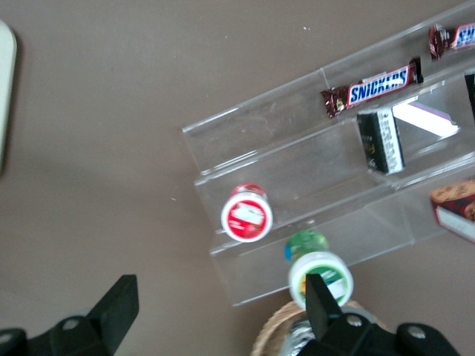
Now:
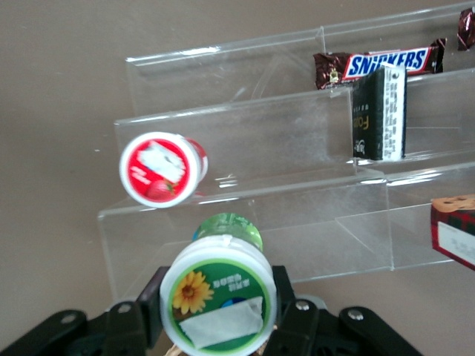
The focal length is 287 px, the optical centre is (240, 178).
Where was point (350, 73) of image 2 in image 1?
[352, 100]
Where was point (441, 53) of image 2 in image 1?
[419, 68]
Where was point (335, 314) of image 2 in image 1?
[383, 278]
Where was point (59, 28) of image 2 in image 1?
[126, 119]
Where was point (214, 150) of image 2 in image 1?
[268, 186]
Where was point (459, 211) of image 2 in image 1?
[446, 201]
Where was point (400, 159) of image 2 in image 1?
[402, 168]
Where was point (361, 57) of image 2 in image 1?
[358, 87]
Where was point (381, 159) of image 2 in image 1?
[388, 172]
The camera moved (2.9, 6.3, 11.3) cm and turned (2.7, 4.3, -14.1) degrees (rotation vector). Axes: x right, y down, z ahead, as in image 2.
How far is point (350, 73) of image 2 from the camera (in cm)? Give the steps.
Same point in image 1: (352, 100)
Lens distortion: small
Corrected for the turn = (352, 100) rotated by (-2.7, -4.3, 14.1) degrees = (340, 142)
Shift in y = 142 - 73 = 69 px
Pixels from centre = 142 - 178 = -36 px
Depth = (focal length * move down - pixels from centre * move ahead) / shift = (287 * 6.3 - (-36) * 11.3) / 69 = (1808.1 - (-406.8)) / 69 = 2214.9 / 69 = 32.1 cm
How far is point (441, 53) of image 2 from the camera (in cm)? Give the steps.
Same point in image 1: (419, 68)
Lens distortion: small
Corrected for the turn = (419, 68) rotated by (-2.7, -4.3, 14.1) degrees = (407, 129)
Shift in y = 129 - 53 = 76 px
Pixels from centre = 129 - 178 = -49 px
Depth = (focal length * move down - pixels from centre * move ahead) / shift = (287 * 6.3 - (-49) * 11.3) / 76 = (1808.1 - (-553.7)) / 76 = 2361.8 / 76 = 31.1 cm
